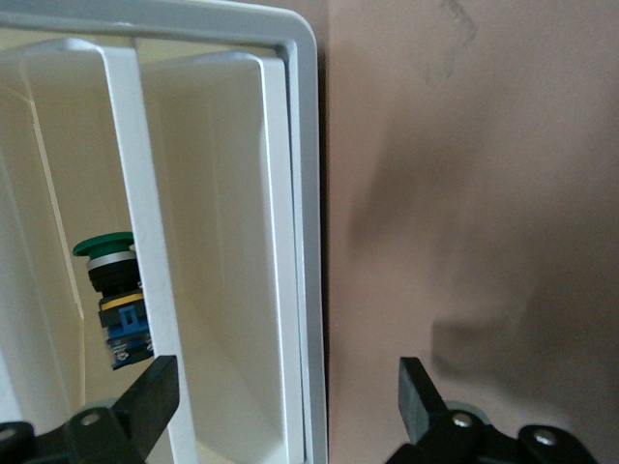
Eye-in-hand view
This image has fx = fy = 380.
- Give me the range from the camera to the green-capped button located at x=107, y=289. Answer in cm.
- 21.1 centimeters.
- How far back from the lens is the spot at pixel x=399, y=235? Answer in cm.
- 16.1 centimeters.
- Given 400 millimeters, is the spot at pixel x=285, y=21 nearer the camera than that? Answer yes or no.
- Yes.
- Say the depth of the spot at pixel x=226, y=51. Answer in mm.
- 173 millimeters.
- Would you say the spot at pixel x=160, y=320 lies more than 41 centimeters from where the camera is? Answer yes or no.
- No.
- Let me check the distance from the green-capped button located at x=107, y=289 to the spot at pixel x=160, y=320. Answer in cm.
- 6.7 centimeters.
